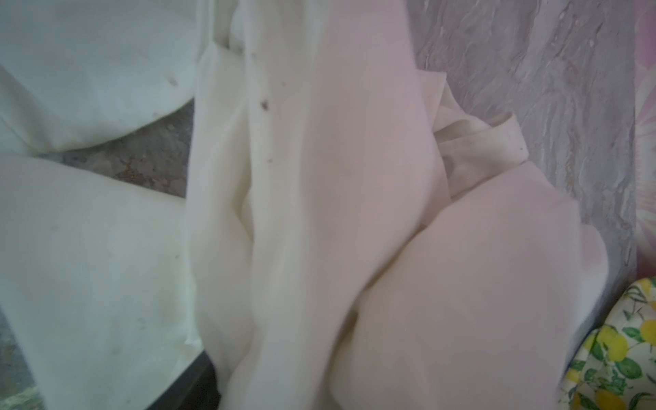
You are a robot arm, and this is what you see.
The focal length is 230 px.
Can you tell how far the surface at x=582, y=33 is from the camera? That's 0.186 m.
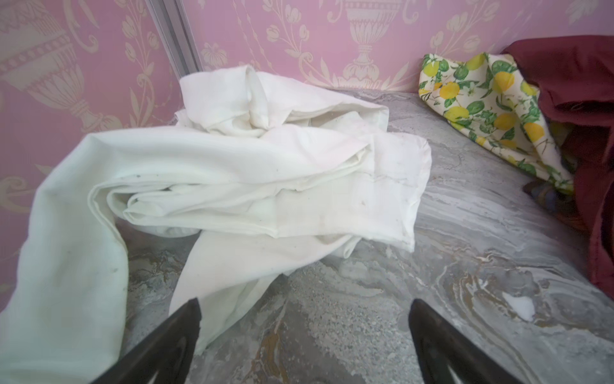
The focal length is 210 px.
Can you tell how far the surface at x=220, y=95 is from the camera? That's 0.151 m.
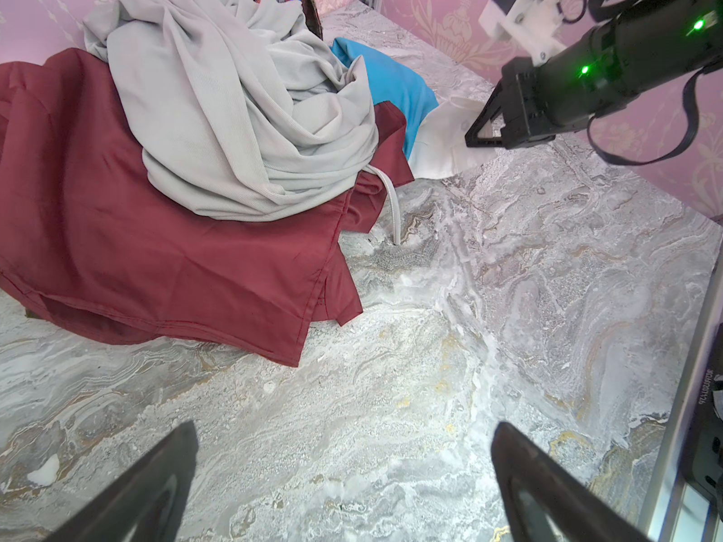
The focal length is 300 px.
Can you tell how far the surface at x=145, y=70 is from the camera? That's 0.259 m.
